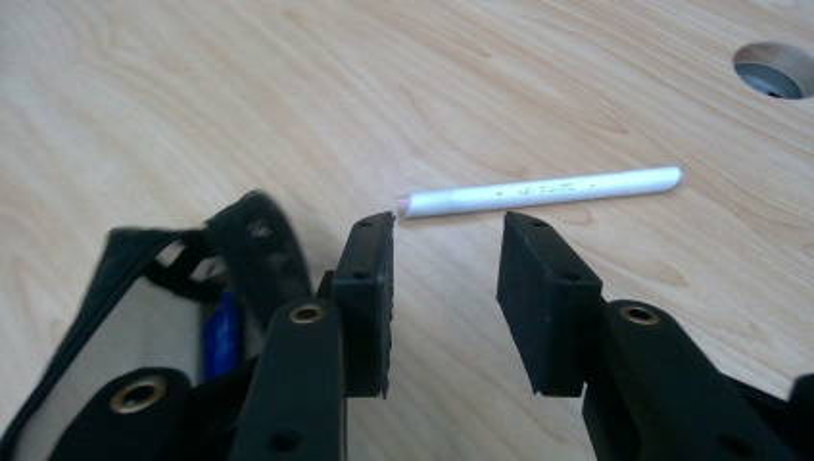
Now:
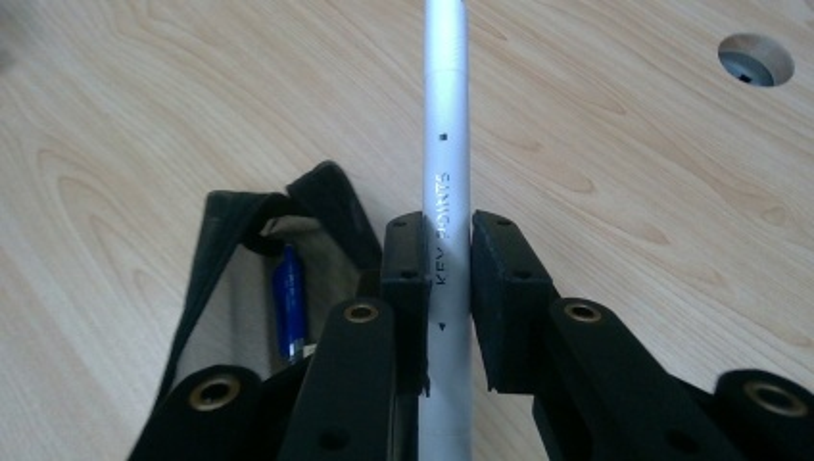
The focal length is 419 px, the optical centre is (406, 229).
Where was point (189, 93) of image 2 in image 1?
[141, 121]
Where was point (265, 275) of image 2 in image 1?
[199, 326]
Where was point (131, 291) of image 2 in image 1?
[44, 344]
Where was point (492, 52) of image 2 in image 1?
[474, 71]
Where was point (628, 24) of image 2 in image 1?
[627, 36]
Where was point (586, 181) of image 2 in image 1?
[582, 211]
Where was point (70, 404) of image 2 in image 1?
out of view
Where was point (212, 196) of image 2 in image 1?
[114, 235]
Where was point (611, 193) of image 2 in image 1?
[613, 224]
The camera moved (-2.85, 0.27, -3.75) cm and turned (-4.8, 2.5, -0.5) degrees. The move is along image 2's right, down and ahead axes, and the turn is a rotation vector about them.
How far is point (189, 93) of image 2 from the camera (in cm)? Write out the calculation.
Match in image 1: (141, 121)
Lens distortion: small
Corrected for the turn = (141, 121) rotated by (4.8, -2.5, 0.5) degrees = (108, 76)
Disparity in x = 108 - 189 = -81 px
Pixels from centre = 108 - 406 = -298 px
Depth = (focal length × move right - pixels from centre × move ahead) / disparity = (419 × (-2.85) - (-298) × (-3.75)) / (-81) = (-1194.15 - 1117.5) / (-81) = -2311.65 / (-81) = 28.5 cm
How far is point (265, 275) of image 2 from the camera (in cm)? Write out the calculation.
Match in image 1: (199, 326)
Lens distortion: small
Corrected for the turn = (199, 326) rotated by (4.8, -2.5, 0.5) degrees = (179, 290)
Disparity in x = 179 - 265 = -86 px
Pixels from centre = 179 - 406 = -227 px
Depth = (focal length × move right - pixels from centre × move ahead) / disparity = (419 × (-2.85) - (-227) × (-3.75)) / (-86) = (-1194.15 - 851.25) / (-86) = -2045.4 / (-86) = 23.8 cm
